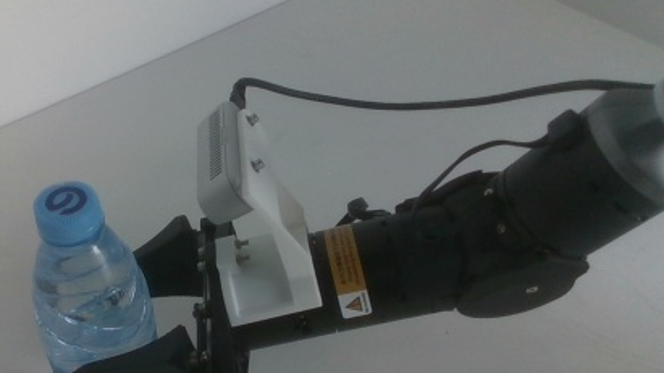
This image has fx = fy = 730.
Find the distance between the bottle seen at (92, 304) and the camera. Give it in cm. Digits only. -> 36.6
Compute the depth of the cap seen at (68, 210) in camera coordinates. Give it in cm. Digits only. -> 33.6
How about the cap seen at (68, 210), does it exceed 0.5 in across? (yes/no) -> Yes
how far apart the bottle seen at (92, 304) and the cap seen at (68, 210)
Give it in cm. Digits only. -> 5.5
